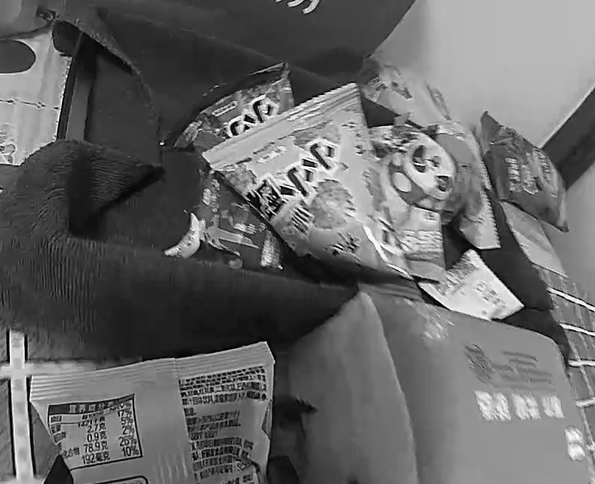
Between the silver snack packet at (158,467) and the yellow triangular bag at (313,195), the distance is 4.3 inches.
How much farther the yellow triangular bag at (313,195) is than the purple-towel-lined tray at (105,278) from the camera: 1.6 inches.
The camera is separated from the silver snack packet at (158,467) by 3.6 inches.
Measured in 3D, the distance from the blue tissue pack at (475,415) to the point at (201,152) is 5.9 inches.
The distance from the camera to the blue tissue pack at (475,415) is 5.8 inches.
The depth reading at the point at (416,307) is 6.4 inches.
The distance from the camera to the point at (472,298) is 10.9 inches.
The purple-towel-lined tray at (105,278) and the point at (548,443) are 7.5 inches apart.
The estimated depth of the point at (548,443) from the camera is 6.7 inches.
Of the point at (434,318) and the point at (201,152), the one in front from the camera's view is the point at (434,318).
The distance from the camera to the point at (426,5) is 18.1 inches.
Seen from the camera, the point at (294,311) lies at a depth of 6.5 inches.
